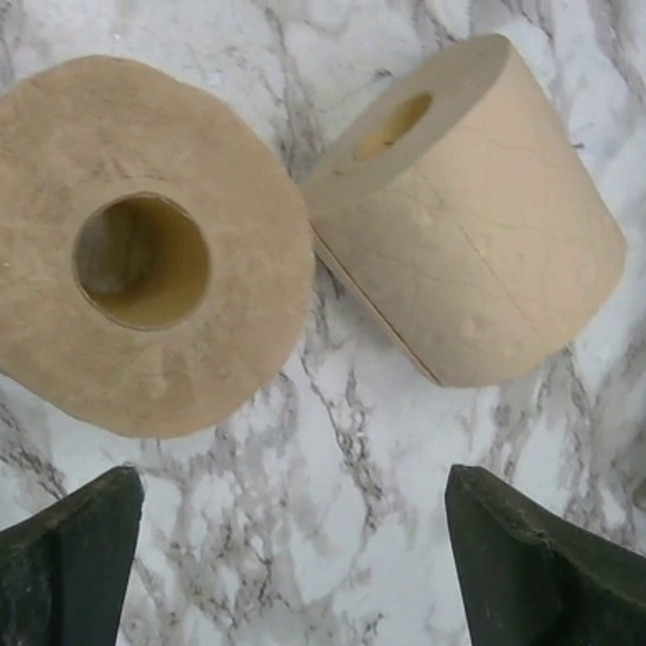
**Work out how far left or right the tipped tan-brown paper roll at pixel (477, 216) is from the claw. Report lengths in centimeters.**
right by 6.6 cm

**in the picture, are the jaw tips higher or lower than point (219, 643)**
higher

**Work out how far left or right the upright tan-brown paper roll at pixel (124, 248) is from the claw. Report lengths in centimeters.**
left by 8.0 cm

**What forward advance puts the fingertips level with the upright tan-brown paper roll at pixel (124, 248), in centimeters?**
15.8 cm

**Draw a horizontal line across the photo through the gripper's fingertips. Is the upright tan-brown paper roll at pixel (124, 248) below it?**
no

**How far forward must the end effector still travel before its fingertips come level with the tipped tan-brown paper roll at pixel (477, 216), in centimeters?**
12.4 cm

